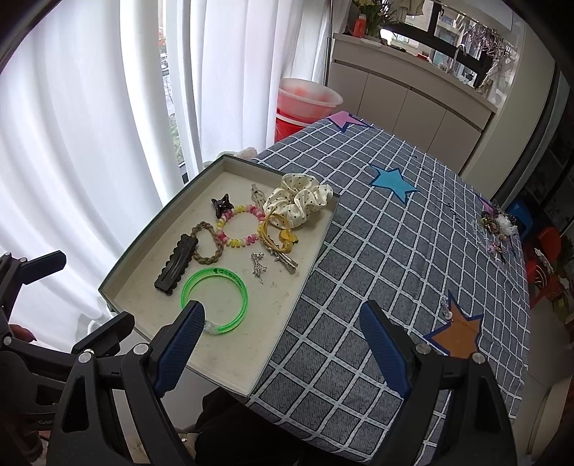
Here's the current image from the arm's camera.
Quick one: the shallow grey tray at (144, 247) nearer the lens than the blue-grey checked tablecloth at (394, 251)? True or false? true
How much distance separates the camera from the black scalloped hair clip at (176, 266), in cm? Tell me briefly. Maybe 25.2 cm.
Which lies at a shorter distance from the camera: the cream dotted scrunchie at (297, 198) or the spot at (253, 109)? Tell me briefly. That would be the cream dotted scrunchie at (297, 198).
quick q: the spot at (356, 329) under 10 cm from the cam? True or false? false
